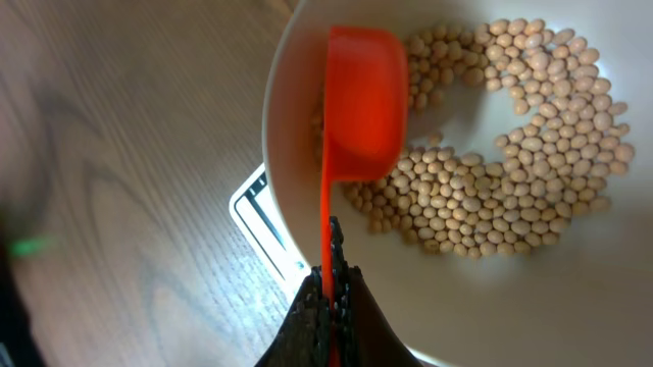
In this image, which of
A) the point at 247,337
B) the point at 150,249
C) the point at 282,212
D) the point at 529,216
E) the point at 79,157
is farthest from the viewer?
the point at 79,157

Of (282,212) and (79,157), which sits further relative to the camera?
(79,157)

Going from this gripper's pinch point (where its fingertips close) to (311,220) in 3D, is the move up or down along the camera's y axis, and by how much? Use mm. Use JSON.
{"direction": "up", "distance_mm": 19}

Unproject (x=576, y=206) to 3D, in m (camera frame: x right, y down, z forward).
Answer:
(0.114, 0.011, 0.148)

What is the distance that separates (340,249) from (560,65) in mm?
134

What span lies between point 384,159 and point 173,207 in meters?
0.21

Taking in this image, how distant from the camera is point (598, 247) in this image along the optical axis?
13.9 centimetres

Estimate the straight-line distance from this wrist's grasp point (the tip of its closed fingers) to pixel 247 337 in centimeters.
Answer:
18.4

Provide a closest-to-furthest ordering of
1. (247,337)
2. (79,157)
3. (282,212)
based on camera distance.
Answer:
(282,212), (247,337), (79,157)

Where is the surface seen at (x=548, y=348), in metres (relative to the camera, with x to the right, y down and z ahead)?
(0.075, 0.056, 0.110)

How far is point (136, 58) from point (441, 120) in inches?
10.38

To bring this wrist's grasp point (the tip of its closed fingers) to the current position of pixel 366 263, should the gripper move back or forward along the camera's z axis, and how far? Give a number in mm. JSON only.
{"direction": "forward", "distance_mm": 49}

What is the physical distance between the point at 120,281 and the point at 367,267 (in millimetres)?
251

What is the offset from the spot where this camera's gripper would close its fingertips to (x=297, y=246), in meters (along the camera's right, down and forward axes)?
(-0.010, -0.010, 0.031)

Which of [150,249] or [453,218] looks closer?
[453,218]

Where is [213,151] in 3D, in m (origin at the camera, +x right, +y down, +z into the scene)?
(-0.086, -0.024, 0.259)

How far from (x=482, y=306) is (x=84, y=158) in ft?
1.12

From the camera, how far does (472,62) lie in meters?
0.16

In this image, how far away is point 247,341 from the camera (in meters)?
0.25

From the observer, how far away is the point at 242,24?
25.3 centimetres

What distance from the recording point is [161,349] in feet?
0.90

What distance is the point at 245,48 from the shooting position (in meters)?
0.25

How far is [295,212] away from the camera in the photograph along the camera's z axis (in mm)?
133

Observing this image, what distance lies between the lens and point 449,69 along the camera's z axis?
0.535 feet

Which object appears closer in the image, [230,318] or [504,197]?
[504,197]

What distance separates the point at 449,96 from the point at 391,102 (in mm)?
68

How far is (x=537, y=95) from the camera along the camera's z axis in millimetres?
152
